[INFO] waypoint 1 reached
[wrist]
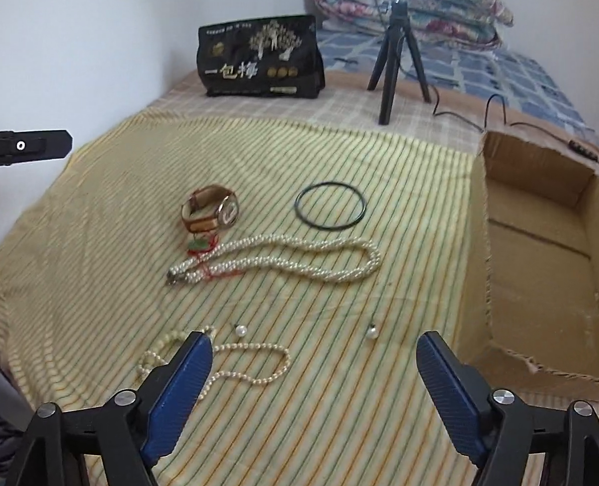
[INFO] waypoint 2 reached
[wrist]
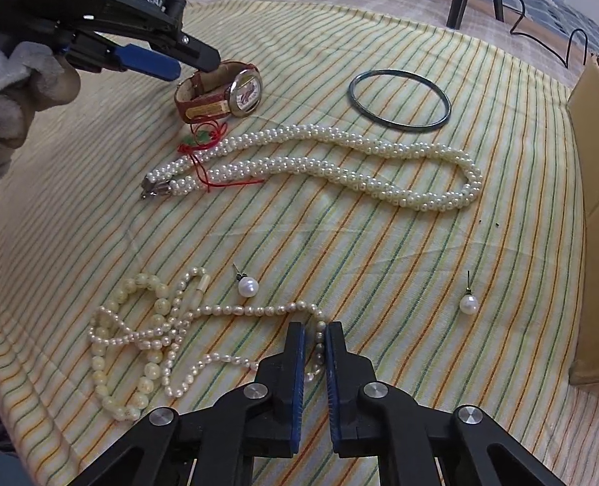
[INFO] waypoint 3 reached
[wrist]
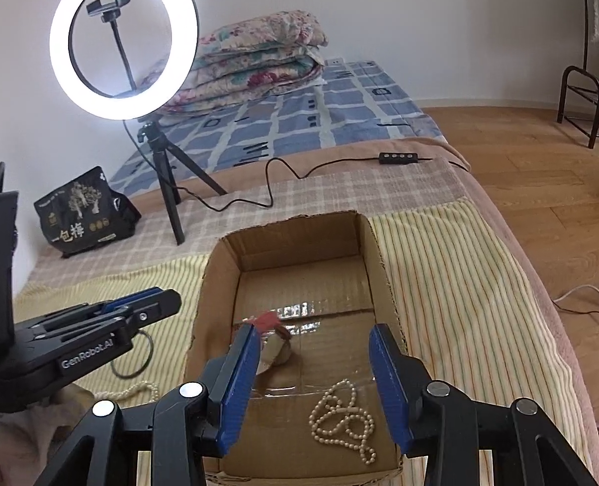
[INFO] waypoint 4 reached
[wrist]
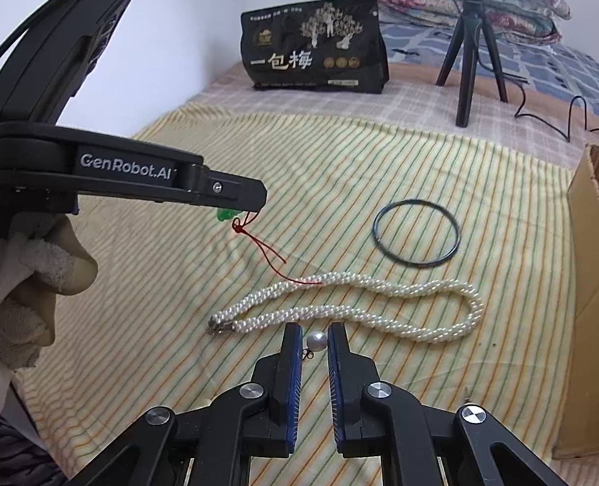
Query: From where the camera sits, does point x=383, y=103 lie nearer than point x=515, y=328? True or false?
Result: false
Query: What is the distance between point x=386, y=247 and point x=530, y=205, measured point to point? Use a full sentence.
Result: A string stretched from point x=386, y=247 to point x=530, y=205 would measure 14.7 centimetres.
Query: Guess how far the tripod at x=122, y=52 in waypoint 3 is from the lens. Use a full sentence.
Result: The range from the camera to the tripod at x=122, y=52 in waypoint 3 is 31.5 centimetres.
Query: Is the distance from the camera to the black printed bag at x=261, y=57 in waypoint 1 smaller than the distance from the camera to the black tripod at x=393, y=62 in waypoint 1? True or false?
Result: false
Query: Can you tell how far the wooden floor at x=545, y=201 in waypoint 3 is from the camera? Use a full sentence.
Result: The camera is separated from the wooden floor at x=545, y=201 in waypoint 3 by 78.9 centimetres.
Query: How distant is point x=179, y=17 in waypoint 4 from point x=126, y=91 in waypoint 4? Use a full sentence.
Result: The segment joining point x=126, y=91 in waypoint 4 and point x=179, y=17 in waypoint 4 has a length of 18.0 centimetres.
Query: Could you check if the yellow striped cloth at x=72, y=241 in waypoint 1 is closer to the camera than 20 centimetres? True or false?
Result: false
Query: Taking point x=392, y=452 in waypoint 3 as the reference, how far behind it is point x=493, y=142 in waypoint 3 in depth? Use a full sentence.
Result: Compared with point x=392, y=452 in waypoint 3, point x=493, y=142 in waypoint 3 is farther from the lens by 92.2 centimetres.
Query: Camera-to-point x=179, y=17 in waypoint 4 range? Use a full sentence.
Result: Along the camera's viewing axis, point x=179, y=17 in waypoint 4 is 43.1 centimetres out.
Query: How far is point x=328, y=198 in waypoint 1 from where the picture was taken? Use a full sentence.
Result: The depth of point x=328, y=198 in waypoint 1 is 30.5 centimetres.
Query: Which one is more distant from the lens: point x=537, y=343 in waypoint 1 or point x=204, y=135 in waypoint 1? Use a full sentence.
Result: Out of point x=537, y=343 in waypoint 1 and point x=204, y=135 in waypoint 1, the one further from the camera is point x=204, y=135 in waypoint 1.
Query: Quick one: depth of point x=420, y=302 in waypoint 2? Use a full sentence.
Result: In camera coordinates, point x=420, y=302 in waypoint 2 has a depth of 11.9 centimetres.
